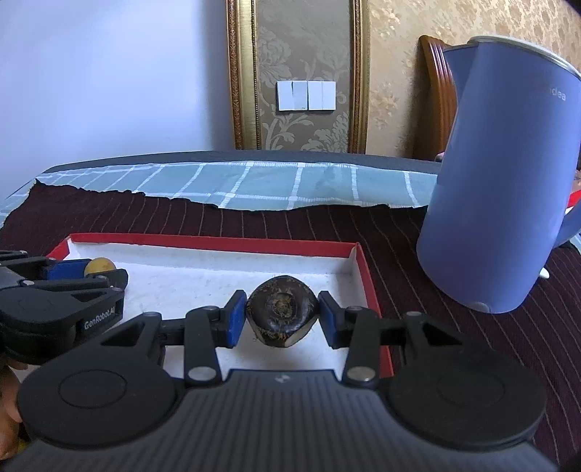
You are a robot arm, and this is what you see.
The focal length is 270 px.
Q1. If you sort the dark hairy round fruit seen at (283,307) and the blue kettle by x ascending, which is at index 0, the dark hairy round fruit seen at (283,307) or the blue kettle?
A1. the dark hairy round fruit

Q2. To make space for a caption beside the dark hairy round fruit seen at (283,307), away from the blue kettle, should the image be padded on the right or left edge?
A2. left

